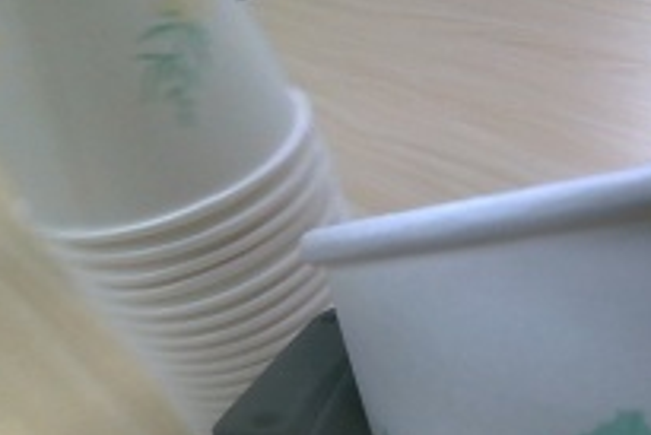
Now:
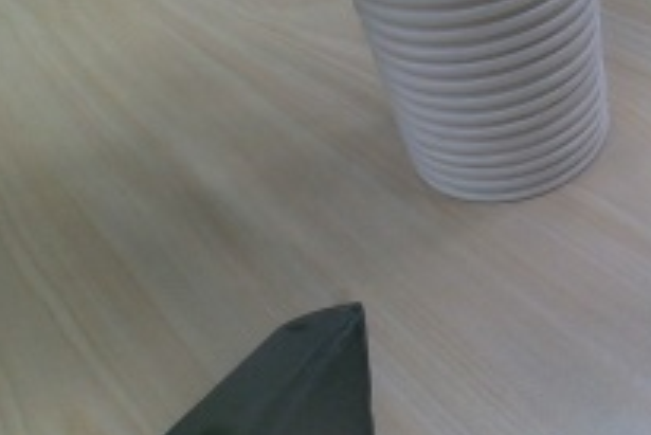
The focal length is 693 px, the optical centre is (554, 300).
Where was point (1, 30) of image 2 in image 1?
out of view
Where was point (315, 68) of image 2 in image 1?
hidden
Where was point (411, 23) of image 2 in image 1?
[151, 346]
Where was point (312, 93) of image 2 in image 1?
[117, 341]
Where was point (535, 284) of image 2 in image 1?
out of view
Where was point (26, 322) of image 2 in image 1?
out of view
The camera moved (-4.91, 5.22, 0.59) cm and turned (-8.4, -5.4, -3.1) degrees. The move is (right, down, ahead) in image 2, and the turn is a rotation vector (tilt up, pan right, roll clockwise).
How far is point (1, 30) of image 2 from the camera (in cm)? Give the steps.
Match in image 1: out of view, so can't triangulate
Depth by eye: about 36.8 cm
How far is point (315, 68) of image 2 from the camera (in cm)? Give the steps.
Match in image 1: hidden, so can't triangulate
Depth by eye: about 29.7 cm
